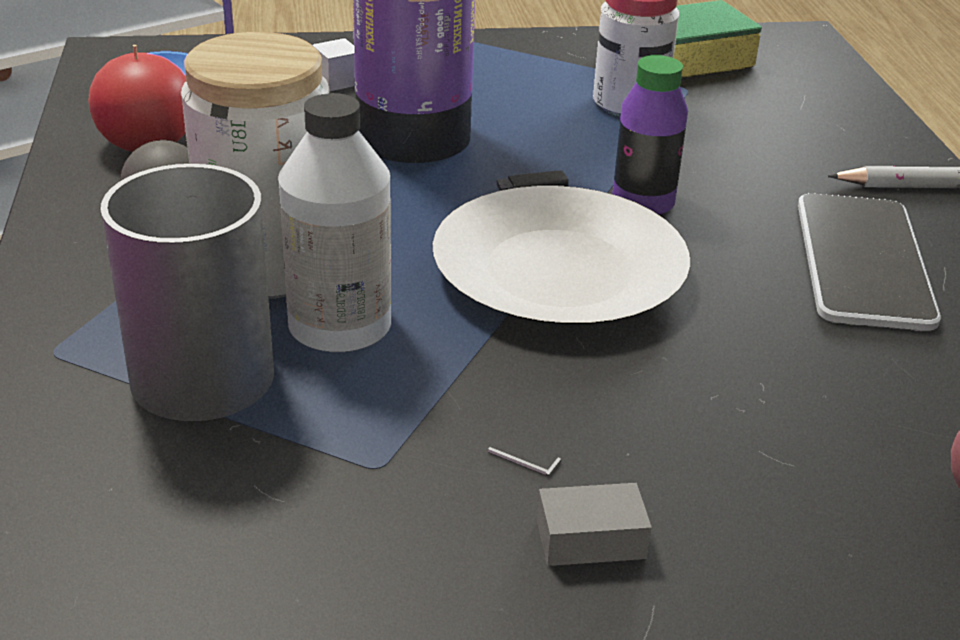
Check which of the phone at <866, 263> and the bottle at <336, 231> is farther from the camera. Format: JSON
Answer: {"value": "phone"}
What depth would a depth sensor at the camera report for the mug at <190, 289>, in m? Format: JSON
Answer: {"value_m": 0.631}
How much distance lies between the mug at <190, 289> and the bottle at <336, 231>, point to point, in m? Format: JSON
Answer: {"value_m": 0.094}
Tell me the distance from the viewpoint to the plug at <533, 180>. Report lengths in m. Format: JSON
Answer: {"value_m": 0.896}
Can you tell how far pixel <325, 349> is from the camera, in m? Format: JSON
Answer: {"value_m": 0.735}
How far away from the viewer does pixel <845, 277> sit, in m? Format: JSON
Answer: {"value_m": 0.807}
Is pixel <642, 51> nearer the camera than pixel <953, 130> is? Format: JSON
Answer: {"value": true}
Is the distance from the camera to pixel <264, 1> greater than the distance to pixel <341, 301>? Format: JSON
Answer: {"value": true}
